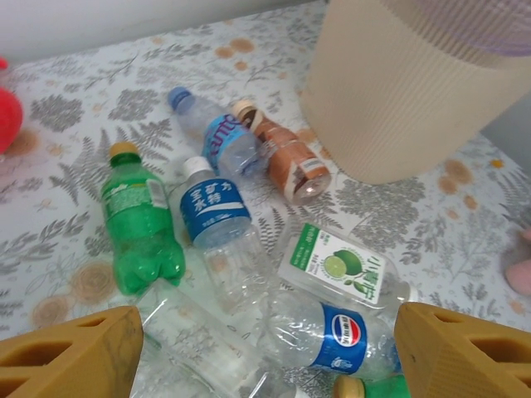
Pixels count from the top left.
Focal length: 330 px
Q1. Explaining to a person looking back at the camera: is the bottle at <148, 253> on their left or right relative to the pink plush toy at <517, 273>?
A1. right

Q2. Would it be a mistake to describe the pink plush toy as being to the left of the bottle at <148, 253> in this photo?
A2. yes

